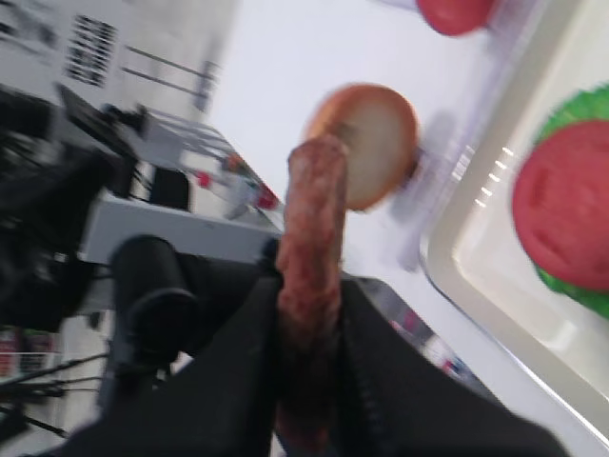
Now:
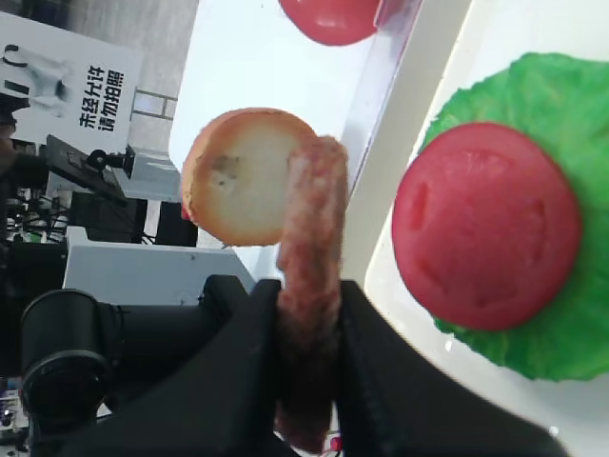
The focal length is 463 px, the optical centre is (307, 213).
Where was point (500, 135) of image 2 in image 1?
out of view
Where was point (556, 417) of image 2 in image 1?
out of view
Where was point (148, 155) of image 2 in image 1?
[157, 116]
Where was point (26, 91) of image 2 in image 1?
[11, 33]
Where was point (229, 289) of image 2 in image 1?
hidden
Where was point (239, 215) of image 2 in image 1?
[348, 182]
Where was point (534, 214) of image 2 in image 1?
out of view
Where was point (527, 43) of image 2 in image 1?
out of view
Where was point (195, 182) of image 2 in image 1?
hidden
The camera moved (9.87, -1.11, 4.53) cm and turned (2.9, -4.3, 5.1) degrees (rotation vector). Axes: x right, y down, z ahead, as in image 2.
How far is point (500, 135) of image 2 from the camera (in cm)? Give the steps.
Match in image 1: out of view, so can't triangulate
Estimated depth ~ 18.0 cm
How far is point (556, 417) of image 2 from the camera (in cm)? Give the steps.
Match in image 1: out of view, so can't triangulate
Estimated depth ~ 18.4 cm
